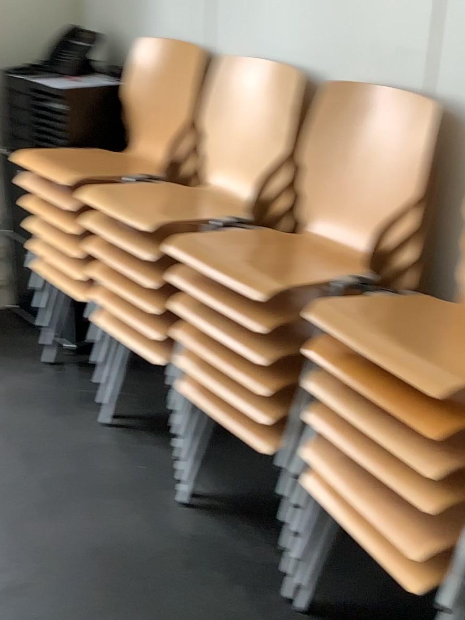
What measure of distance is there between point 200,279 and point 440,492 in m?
0.79

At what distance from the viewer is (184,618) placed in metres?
2.10

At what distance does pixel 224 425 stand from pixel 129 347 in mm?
518

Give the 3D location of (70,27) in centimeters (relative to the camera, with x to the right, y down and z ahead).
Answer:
(-69, -120, 355)

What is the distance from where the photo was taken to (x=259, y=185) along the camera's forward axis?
8.14 feet

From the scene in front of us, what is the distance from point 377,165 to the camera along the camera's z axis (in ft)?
6.83

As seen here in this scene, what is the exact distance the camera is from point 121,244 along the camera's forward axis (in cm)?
244

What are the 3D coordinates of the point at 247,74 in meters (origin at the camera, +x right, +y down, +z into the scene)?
(0.05, -0.71, 2.52)

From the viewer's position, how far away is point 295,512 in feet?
6.93

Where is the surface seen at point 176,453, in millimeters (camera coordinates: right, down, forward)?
(-163, 421, 2488)

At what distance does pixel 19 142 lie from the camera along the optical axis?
334 cm

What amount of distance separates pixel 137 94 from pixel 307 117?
0.82 meters

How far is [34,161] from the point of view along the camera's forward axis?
2.78 metres

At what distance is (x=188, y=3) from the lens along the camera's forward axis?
2.86 metres

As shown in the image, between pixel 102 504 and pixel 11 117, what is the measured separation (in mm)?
1667

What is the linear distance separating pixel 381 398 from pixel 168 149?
1447mm

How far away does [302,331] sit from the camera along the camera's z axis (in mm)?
1893
